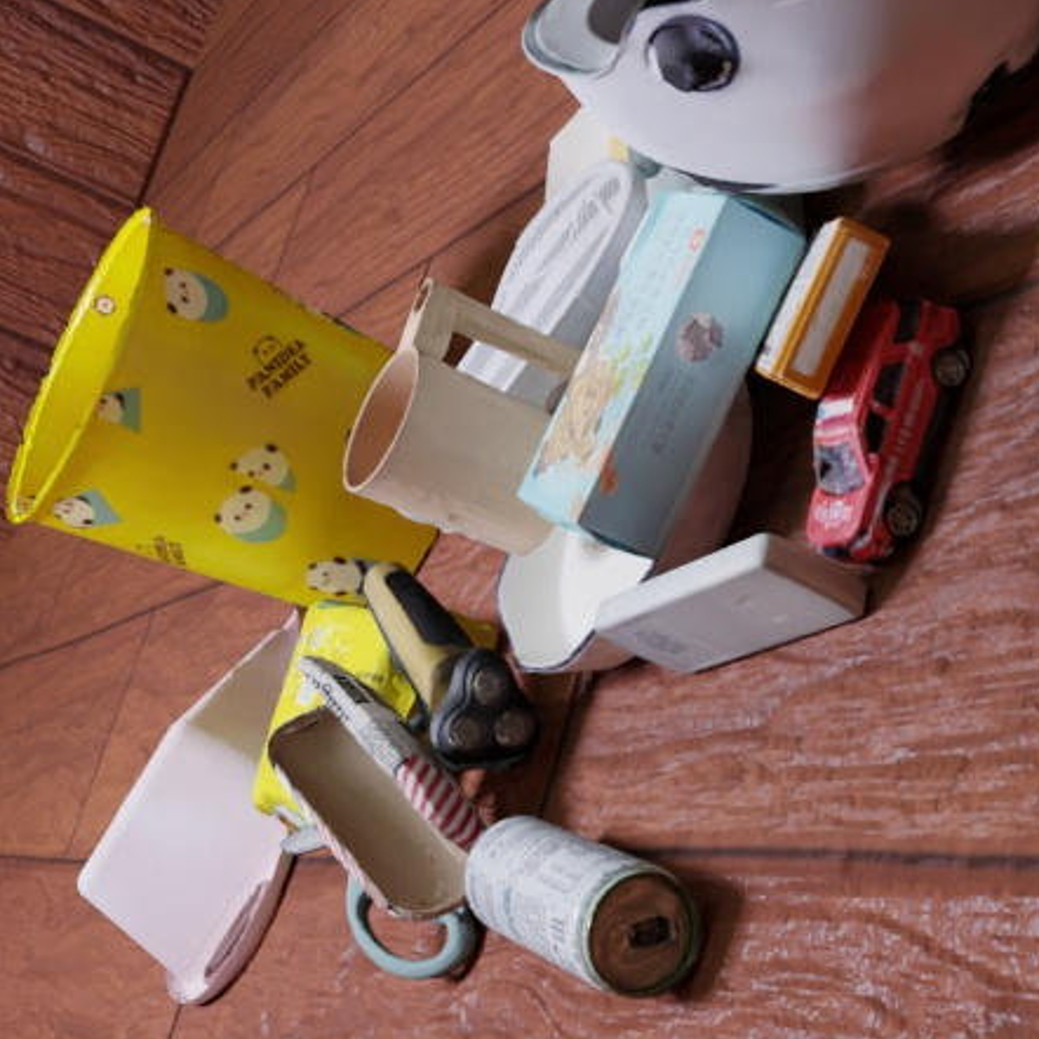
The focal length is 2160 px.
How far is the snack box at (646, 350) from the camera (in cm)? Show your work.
Endpoints: (740, 194), (587, 535)
Actual size ≈ 17.9 cm
Apparent size = √((740 - 587)² + (535 - 194)²) = 374 px
Distance from the camera = focal length × actual size / apparent size = 2160 × 17.9 / 374 = 103.4 cm
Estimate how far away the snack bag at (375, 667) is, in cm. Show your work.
Endpoints: (458, 613), (262, 813)
Actual size ≈ 17.4 cm
Apparent size = √((458 - 262)² + (813 - 613)²) = 280 px
Distance from the camera = focal length × actual size / apparent size = 2160 × 17.4 / 280 = 134.2 cm
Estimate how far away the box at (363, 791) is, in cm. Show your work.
Endpoints: (295, 715), (467, 905)
Actual size ≈ 13.6 cm
Apparent size = √((467 - 295)² + (905 - 715)²) = 256 px
Distance from the camera = focal length × actual size / apparent size = 2160 × 13.6 / 256 = 114.8 cm
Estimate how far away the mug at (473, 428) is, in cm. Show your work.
Endpoints: (517, 322), (428, 524)
Actual size ≈ 11.9 cm
Apparent size = √((517 - 428)² + (524 - 322)²) = 221 px
Distance from the camera = focal length × actual size / apparent size = 2160 × 11.9 / 221 = 116.3 cm
